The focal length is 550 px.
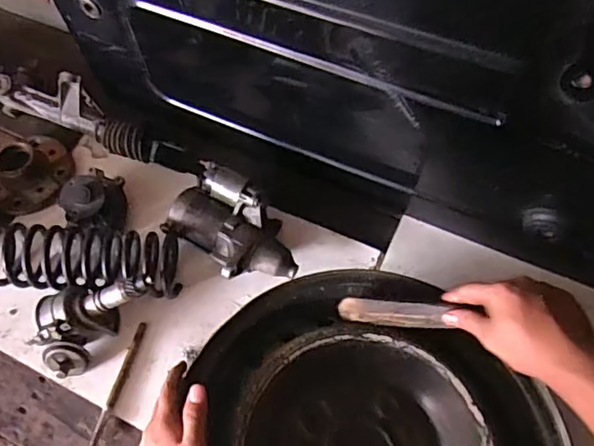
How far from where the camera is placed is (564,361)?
440 millimetres

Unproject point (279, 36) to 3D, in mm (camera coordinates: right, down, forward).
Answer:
(-29, -298, 874)

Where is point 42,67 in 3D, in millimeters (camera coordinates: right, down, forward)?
(-445, -271, 930)

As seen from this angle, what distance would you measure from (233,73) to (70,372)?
0.506m

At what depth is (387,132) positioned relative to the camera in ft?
2.783

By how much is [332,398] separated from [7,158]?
0.613m

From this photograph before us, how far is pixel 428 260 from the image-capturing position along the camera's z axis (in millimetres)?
795

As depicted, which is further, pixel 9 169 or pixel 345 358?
pixel 9 169

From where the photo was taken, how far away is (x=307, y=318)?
60.9 cm

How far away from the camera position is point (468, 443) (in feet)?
1.760

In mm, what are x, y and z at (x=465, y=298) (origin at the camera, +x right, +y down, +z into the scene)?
(160, 72, 532)

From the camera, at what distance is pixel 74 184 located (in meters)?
0.762

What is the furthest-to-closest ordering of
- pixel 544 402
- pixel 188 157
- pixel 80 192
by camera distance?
pixel 188 157 → pixel 80 192 → pixel 544 402

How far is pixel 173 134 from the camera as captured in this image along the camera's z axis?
82.7 cm

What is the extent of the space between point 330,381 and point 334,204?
311mm

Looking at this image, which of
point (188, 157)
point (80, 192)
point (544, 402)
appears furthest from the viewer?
point (188, 157)

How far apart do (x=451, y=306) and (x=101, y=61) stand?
0.675 metres

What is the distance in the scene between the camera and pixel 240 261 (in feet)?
2.363

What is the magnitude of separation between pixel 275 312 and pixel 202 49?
0.466 metres

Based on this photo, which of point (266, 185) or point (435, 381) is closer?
point (435, 381)

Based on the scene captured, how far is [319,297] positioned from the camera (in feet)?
2.009

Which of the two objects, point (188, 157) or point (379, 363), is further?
point (188, 157)

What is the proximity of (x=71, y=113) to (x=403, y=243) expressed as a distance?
0.561 metres
